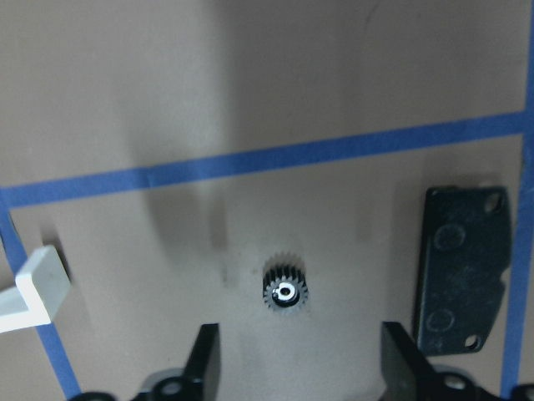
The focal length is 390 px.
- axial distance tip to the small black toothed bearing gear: 2.6cm
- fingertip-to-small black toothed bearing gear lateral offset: left 0.5cm
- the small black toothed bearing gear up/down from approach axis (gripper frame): up 1.7cm
